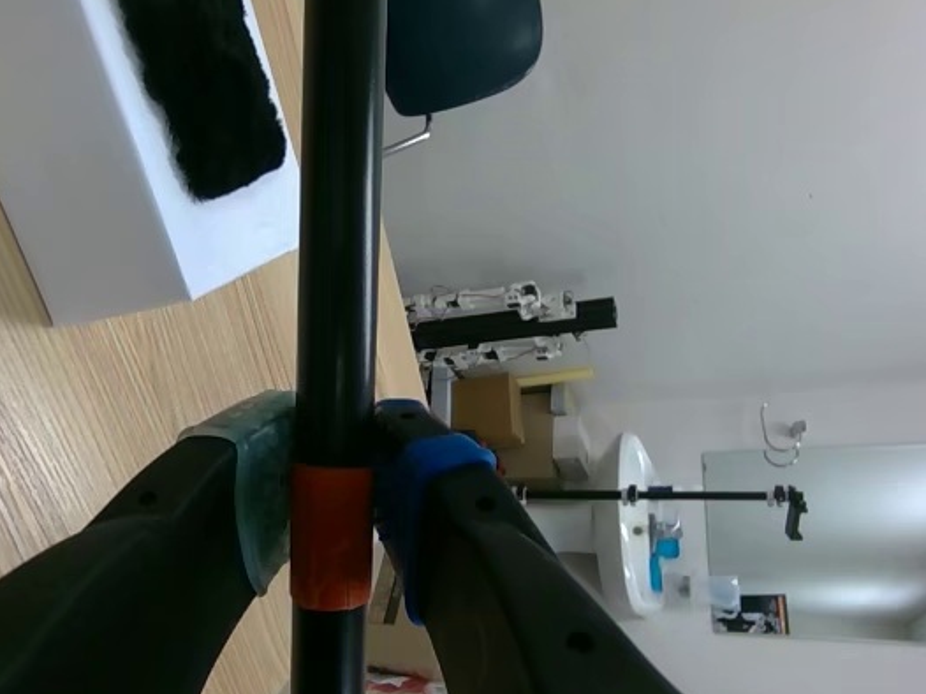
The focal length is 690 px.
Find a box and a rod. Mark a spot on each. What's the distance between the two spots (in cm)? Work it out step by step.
Box: pixel (74, 178), depth ≈ 26.1 cm
Rod: pixel (338, 214), depth ≈ 9.8 cm
Gap in the image plane ≈ 13.0 cm
Depth gap = 26.1 - 9.8 = 16.3 cm
Straight-line distance = √(gap in the image plane² + depth gap²) = √(13.0² + 16.3²) = 20.8 cm
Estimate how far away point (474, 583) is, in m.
0.08
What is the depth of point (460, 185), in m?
2.04
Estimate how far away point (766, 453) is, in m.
2.39
